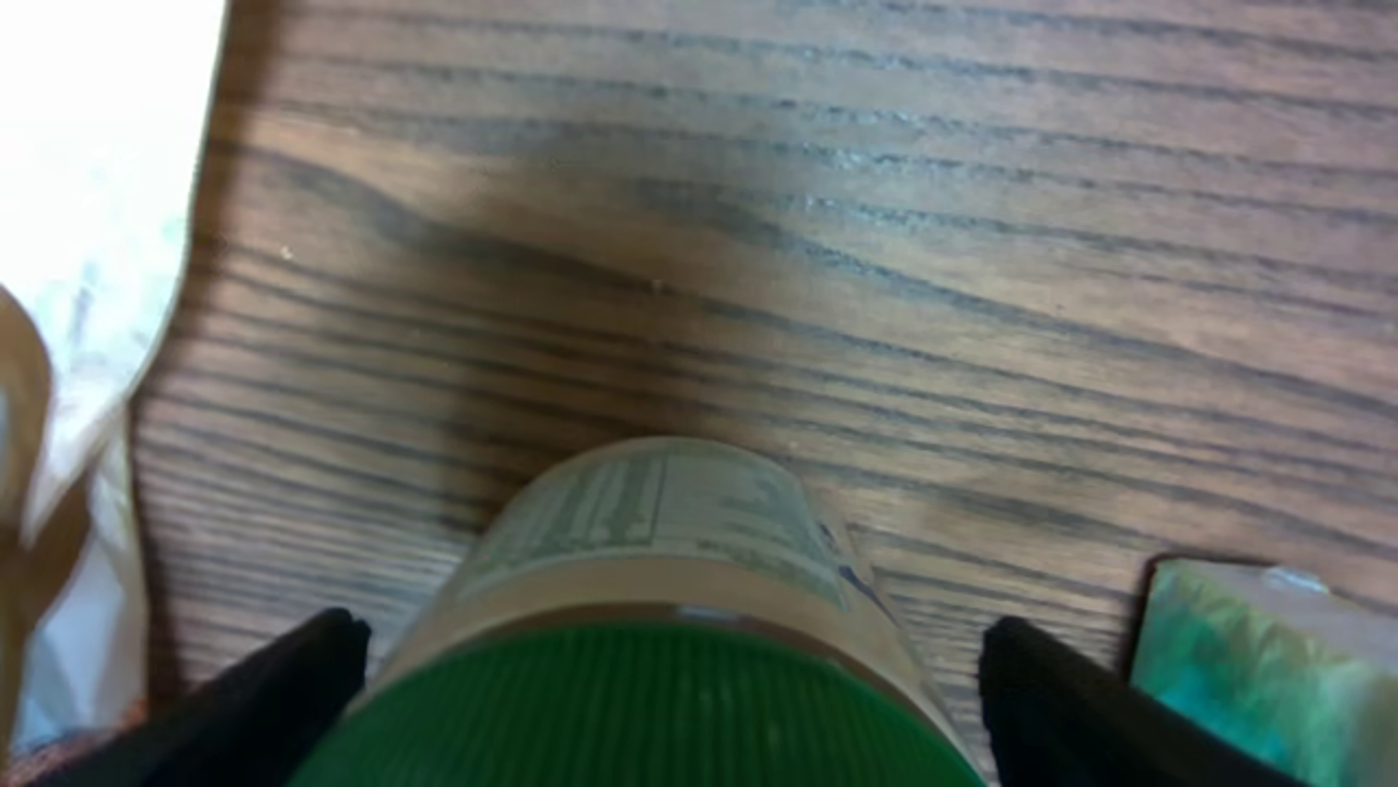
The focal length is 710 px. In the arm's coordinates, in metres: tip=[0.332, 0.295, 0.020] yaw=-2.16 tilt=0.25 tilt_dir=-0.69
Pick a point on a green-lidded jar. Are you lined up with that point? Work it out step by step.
Green-lidded jar: pixel (658, 643)
Where the gripper would land: (688, 571)
Offset right in the image ≈ -0.003 m
Offset up in the image ≈ 0.019 m, ignoring height (the point only appears below the landing spot because of the viewpoint)
Image right, in the arm's axes = (cos(yaw), sin(yaw)) = (cos(-2.16), sin(-2.16)) = (-0.556, -0.831)
Image up, in the arm's axes = (-sin(yaw), cos(yaw)) = (0.831, -0.556)
Move = offset right * image right + offset up * image up = -0.003 * (-0.556, -0.831) + 0.019 * (0.831, -0.556) = (0.017, -0.008) m
Target = tip + move = (0.332, 0.295) + (0.017, -0.008) = (0.349, 0.287) m
Distance to move = sqrt(0.017^2 + (-0.008)^2) = 0.019 m
Lined up (within 0.02 m)? 0.019 < 0.02, so yes
